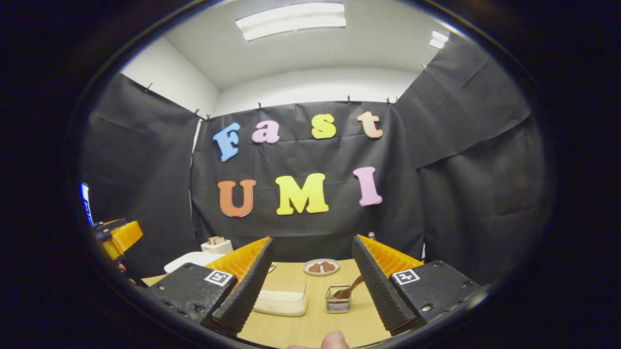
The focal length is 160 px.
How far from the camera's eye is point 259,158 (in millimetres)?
1091

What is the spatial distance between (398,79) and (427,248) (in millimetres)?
2526

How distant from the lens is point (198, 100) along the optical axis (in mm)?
1309

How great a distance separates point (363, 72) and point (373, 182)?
194.3cm

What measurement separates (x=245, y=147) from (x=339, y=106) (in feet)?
2.909

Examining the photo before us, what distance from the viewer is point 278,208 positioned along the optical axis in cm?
101.7

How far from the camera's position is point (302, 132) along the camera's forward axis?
1.146 meters

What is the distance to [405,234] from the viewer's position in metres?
0.933

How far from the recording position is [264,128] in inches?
45.66

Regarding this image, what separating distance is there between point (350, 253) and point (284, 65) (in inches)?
107.28

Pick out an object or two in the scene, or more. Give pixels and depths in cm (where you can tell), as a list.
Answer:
- wooden spoon (352, 286): 35.7 cm
- wire chopstick holder (338, 305)
- rice box (281, 298)
- toaster (217, 245): 70.4 cm

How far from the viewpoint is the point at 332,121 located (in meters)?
1.167

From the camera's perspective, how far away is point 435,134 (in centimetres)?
77.3

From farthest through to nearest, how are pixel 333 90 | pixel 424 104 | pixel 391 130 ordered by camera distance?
pixel 333 90 → pixel 391 130 → pixel 424 104

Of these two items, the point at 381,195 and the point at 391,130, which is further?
the point at 391,130

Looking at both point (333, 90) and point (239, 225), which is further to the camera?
point (333, 90)

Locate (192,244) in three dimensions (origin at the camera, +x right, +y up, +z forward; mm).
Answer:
(-836, -532, 729)

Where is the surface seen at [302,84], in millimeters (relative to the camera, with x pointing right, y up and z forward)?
(-119, 1364, 1661)
